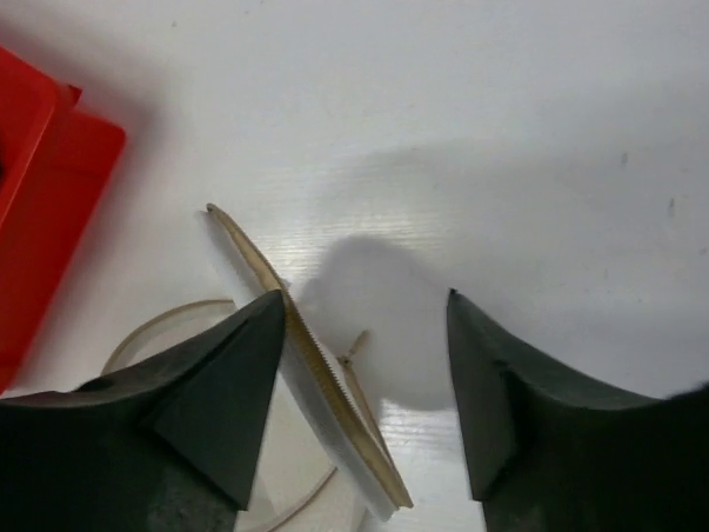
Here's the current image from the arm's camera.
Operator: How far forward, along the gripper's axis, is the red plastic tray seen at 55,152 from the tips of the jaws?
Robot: 6.8 inches
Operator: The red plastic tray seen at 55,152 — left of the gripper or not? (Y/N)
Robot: Y
